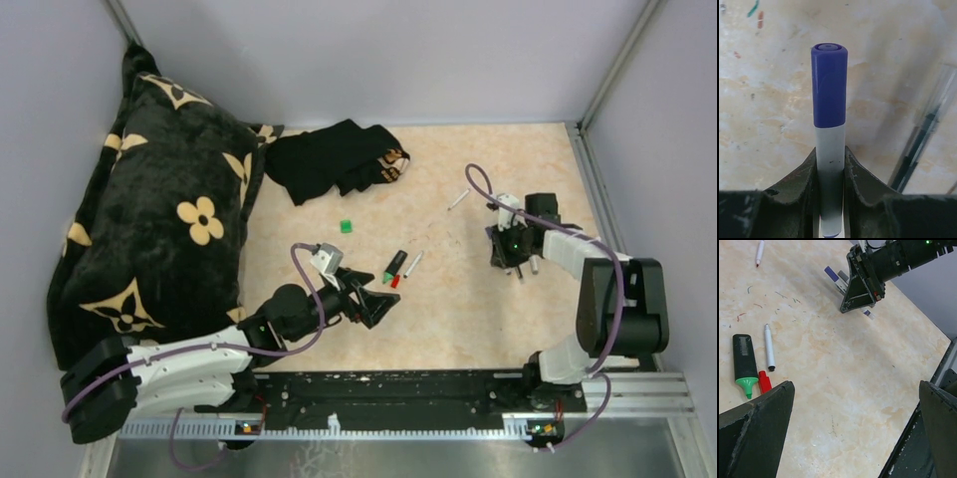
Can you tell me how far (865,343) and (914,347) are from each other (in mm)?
148

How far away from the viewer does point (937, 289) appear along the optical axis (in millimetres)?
644

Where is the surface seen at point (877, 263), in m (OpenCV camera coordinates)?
(0.070, -0.166, 0.366)

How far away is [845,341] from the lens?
41.7 centimetres

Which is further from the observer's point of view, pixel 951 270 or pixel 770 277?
pixel 951 270

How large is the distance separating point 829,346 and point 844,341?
38mm

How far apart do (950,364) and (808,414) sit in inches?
16.36

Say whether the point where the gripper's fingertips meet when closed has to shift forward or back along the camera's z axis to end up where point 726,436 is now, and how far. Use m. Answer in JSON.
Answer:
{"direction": "back", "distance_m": 0.074}

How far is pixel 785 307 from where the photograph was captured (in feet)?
1.301

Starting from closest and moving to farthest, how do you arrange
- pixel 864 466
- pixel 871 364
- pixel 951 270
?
pixel 864 466 → pixel 871 364 → pixel 951 270

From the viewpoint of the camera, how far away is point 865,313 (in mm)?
494

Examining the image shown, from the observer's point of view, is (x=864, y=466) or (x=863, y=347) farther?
(x=863, y=347)

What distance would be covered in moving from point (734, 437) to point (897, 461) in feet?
1.001

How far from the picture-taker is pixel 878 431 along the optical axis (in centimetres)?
34.0

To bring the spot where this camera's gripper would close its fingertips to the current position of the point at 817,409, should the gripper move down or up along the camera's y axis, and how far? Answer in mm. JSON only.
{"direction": "down", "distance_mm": 55}

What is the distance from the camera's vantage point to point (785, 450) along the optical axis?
0.269 m

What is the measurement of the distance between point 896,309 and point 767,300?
33.7cm

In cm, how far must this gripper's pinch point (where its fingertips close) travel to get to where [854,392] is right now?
21.6

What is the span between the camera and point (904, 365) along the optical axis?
460 mm

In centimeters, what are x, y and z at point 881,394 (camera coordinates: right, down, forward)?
(7.8, 6.5, 38.4)

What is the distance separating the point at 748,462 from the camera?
8.9cm

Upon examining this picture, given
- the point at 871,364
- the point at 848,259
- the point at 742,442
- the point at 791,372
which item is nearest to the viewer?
the point at 742,442

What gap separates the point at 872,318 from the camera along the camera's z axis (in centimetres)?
49.5

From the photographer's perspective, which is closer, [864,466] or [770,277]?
[864,466]

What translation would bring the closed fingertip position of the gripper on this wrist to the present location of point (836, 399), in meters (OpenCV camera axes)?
(-0.014, 0.045, 0.191)

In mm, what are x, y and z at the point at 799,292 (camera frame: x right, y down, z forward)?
(-76, -134, 436)

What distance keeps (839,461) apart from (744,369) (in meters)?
0.176
